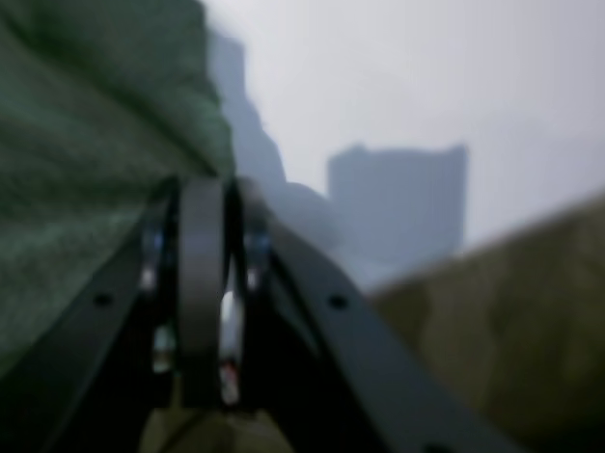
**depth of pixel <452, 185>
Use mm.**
173mm

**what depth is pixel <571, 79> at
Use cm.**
16.8cm

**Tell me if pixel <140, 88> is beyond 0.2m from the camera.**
No

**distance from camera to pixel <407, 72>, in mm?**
162mm

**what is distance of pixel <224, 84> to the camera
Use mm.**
156mm

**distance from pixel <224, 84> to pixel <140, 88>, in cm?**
2.7cm

